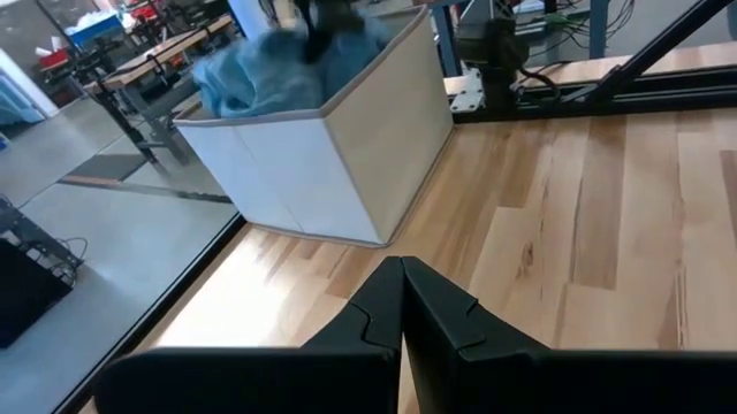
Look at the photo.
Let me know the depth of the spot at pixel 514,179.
51.0cm
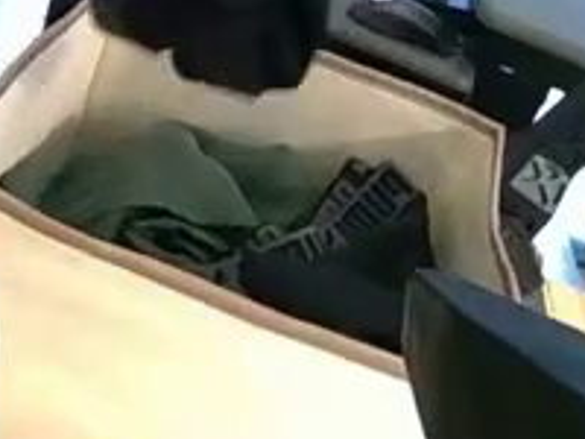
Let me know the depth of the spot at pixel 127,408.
46.6cm
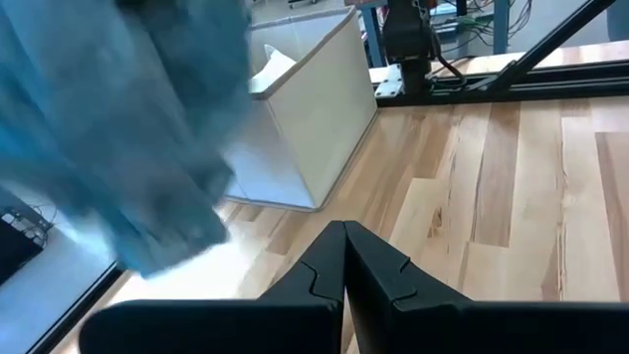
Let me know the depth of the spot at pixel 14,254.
215.5cm
